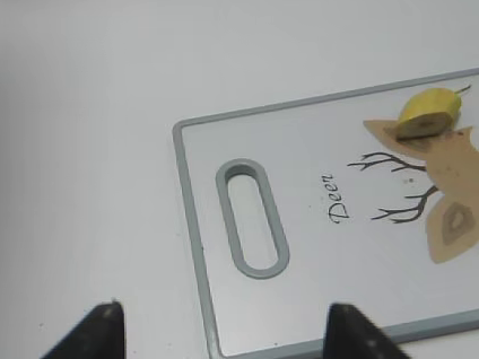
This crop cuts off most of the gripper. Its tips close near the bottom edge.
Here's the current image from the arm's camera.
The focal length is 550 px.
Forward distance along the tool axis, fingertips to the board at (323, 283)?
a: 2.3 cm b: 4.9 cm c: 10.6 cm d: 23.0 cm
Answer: d: 23.0 cm
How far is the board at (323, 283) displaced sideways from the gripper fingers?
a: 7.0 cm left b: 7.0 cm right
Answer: b: 7.0 cm right
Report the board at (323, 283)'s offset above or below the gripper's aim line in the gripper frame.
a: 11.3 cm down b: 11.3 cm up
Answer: a: 11.3 cm down
